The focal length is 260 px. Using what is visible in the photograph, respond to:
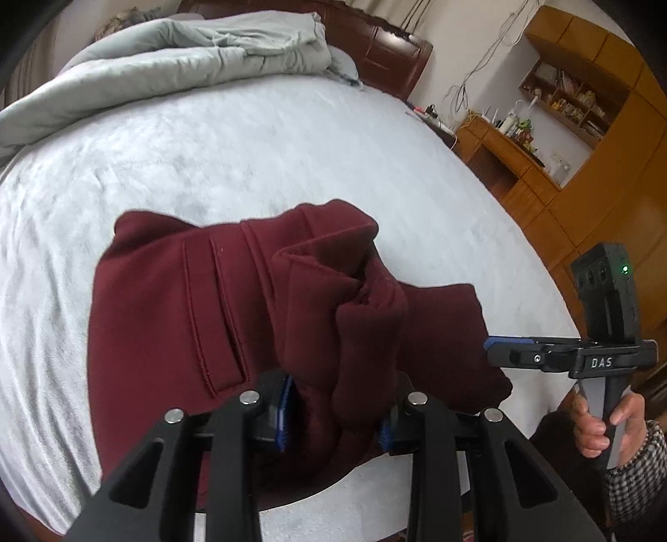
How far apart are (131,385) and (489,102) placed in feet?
8.589

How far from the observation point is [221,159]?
1.025 ft

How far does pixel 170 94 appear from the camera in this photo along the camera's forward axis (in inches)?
15.82

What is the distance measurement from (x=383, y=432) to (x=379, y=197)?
0.400 meters

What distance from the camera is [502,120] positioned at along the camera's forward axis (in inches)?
60.85

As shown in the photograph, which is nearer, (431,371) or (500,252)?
(431,371)

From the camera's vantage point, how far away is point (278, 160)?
375 millimetres

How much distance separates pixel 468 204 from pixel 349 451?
660 mm

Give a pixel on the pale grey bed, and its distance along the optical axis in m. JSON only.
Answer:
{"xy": [250, 138], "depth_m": 0.392}

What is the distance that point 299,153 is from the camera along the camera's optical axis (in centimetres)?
42.0

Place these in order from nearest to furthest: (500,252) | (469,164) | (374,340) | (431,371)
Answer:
1. (374,340)
2. (431,371)
3. (500,252)
4. (469,164)

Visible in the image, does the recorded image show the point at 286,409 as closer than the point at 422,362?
Yes

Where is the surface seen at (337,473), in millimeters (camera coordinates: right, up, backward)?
(2, -79, -87)

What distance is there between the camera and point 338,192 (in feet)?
1.229

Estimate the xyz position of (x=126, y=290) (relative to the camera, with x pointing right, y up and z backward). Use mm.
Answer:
(-131, -3, -126)

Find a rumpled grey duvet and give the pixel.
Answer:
[175,63]

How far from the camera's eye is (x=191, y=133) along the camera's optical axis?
328 mm

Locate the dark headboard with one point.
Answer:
(384, 50)

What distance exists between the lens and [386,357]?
78 millimetres

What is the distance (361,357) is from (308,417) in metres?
0.032
